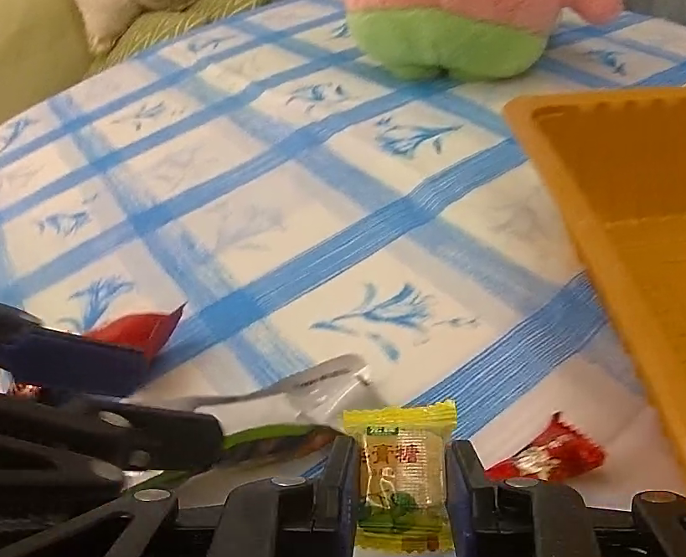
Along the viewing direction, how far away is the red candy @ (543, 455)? 7.6 inches
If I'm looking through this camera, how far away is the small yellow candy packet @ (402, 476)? 5.2 inches
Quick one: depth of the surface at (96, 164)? 18.4 inches
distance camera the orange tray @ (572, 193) 8.7 inches
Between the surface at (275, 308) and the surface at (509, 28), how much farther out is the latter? 4.3 inches
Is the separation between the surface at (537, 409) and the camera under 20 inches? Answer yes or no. yes
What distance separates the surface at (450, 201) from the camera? 13.5 inches
